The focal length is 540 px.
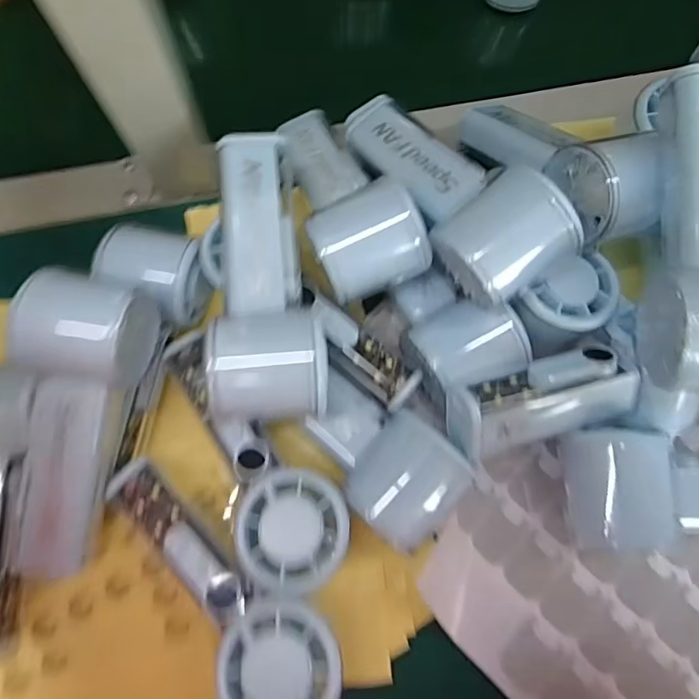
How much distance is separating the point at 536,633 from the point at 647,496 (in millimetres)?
100

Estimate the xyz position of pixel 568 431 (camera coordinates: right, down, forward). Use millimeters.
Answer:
(121, 44, 305)

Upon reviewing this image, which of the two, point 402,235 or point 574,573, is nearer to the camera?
point 402,235

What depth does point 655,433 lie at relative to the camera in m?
0.307

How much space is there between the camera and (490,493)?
0.333m

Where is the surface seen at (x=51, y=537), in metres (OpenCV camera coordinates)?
(-0.152, 0.094, 0.279)

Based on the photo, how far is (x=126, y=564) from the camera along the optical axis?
0.316 m

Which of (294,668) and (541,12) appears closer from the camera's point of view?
(294,668)

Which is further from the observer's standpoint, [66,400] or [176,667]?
[176,667]

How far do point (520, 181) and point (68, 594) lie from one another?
1.090 ft

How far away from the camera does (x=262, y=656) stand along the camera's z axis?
10.18 inches

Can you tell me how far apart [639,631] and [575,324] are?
177 millimetres

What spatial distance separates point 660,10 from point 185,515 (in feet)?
2.804

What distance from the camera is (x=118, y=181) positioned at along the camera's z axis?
377 mm

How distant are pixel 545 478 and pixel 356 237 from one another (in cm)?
18.9

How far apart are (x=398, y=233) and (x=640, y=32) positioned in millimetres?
709

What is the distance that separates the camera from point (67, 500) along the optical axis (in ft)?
0.924

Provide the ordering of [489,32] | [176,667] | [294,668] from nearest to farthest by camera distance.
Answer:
[294,668] < [176,667] < [489,32]

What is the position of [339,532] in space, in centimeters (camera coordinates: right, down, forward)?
(-0.5, 8.9, 27.6)

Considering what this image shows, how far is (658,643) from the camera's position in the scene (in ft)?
1.044

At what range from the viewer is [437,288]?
0.325m

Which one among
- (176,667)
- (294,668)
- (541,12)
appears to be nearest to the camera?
(294,668)

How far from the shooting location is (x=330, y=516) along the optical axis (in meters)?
0.282
